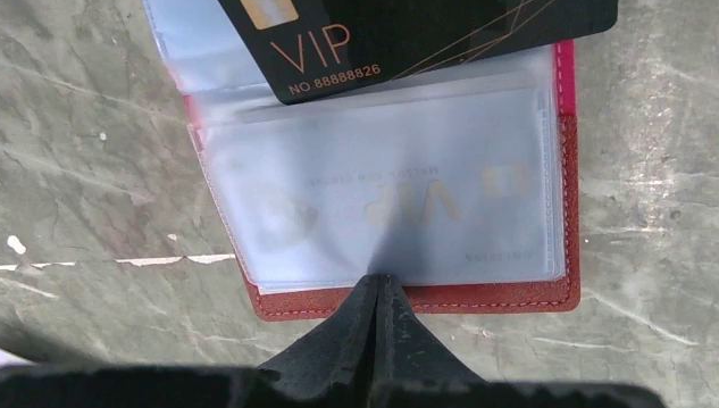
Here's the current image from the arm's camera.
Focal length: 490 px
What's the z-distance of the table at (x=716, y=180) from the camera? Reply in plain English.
Along the camera's viewing axis, the table at (x=716, y=180) is 12.2 cm out.

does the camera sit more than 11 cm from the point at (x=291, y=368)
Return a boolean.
False

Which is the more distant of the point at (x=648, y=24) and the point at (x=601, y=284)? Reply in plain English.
Of the point at (x=648, y=24) and the point at (x=601, y=284), the more remote from the camera is the point at (x=601, y=284).

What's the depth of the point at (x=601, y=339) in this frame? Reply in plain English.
The distance between the lens and the point at (x=601, y=339) is 14.8 cm.

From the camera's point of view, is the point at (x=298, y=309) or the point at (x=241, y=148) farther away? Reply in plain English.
In this photo, of the point at (x=241, y=148) and the point at (x=298, y=309), the more distant one is the point at (x=298, y=309).

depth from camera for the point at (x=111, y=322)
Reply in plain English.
The point at (x=111, y=322) has a depth from the camera of 18.7 cm.

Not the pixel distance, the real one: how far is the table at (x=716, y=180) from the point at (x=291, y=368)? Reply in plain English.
A straight line from the table at (x=716, y=180) to the point at (x=291, y=368) would be 11.9 cm long.

